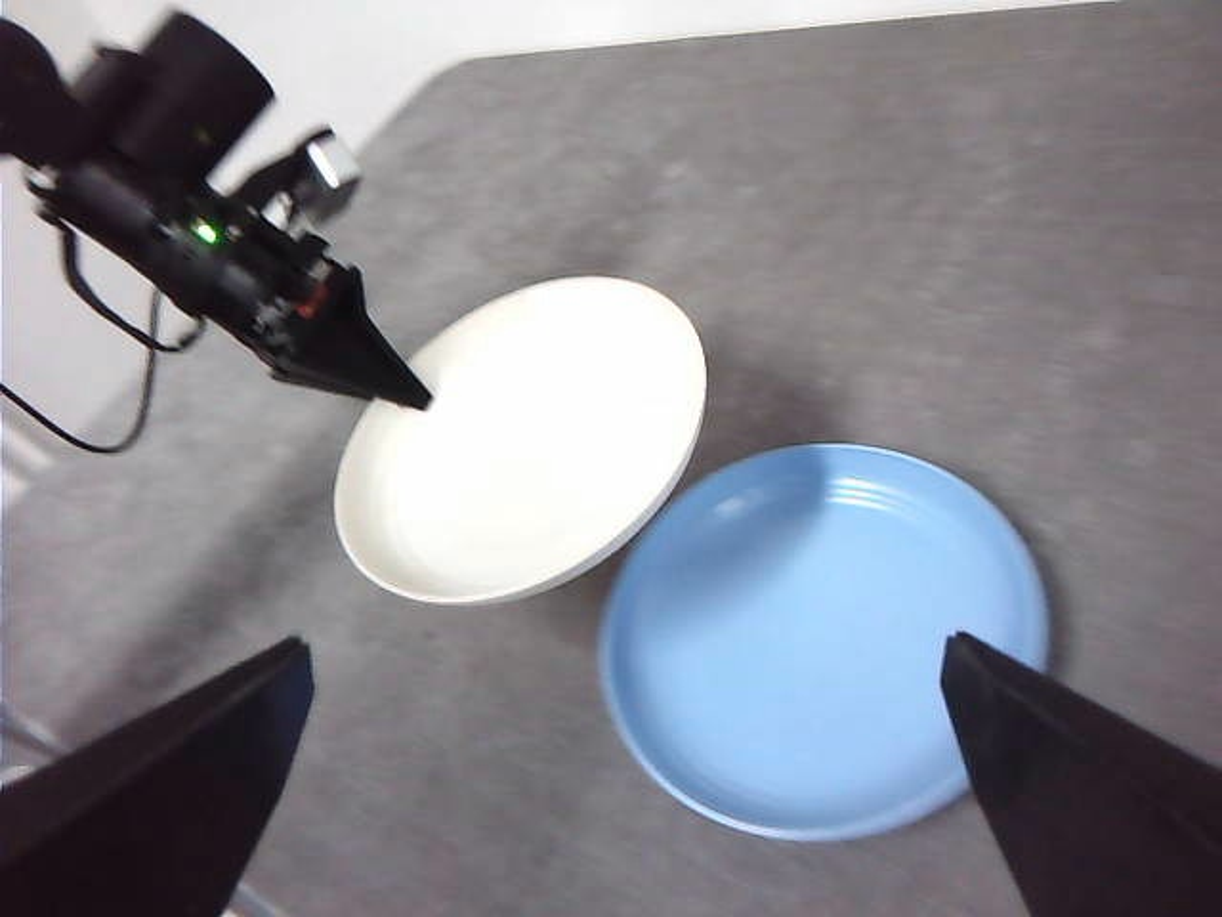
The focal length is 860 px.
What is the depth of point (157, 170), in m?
0.39
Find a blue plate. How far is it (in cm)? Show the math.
Pixel: (787, 606)
Opposite edges: (706, 814), (929, 465)
Size in the image = √((929 − 706)² + (814 − 465)²) = 414 px
True size ≈ 19.6 cm
Depth = focal length × true size / size in the image = 860 × 19.6 / 414 = 40.7 cm
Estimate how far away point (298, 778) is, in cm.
46.8
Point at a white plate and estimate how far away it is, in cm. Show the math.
Pixel: (554, 440)
Opposite edges: (383, 586), (668, 301)
Size in the image = √((668 − 383)² + (586 − 301)²) = 403 px
True size ≈ 19.6 cm
Depth = focal length × true size / size in the image = 860 × 19.6 / 403 = 41.8 cm
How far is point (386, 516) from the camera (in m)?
0.45
